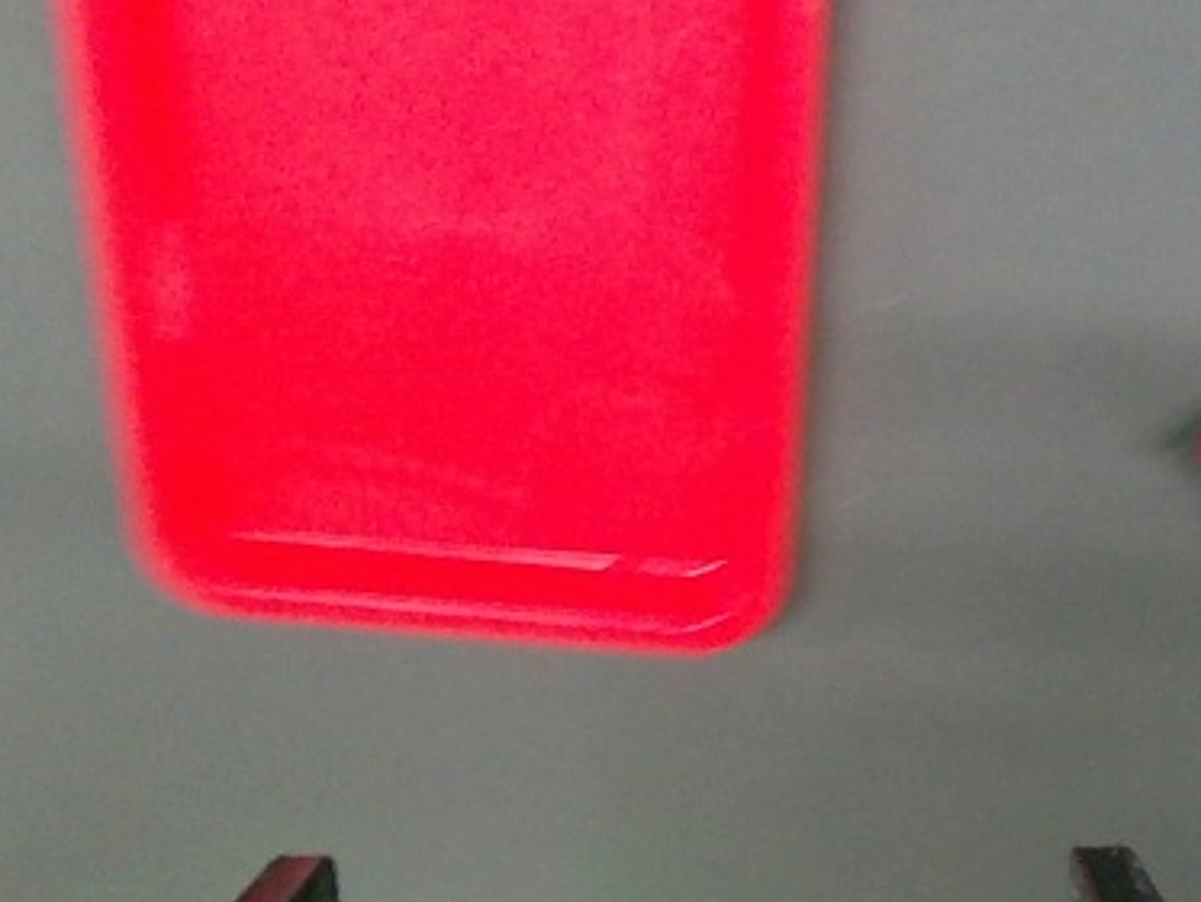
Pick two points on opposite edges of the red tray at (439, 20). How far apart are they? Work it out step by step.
Real size ≈ 28.6 cm
Edge pixels: (81, 159), (814, 206)
Size in the image = sqrt((814 - 81)^2 + (206 - 159)^2) = 735 px
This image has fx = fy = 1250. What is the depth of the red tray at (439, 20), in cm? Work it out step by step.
Depth = focal length * real size / size in the image = 1250 * 28.6 / 735 = 48.6 cm
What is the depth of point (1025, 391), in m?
0.503
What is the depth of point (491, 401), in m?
0.513
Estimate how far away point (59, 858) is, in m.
0.607
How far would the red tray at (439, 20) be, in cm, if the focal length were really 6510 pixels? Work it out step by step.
Depth = focal length * real size / size in the image = 6510 * 28.6 / 735 = 253.3 cm
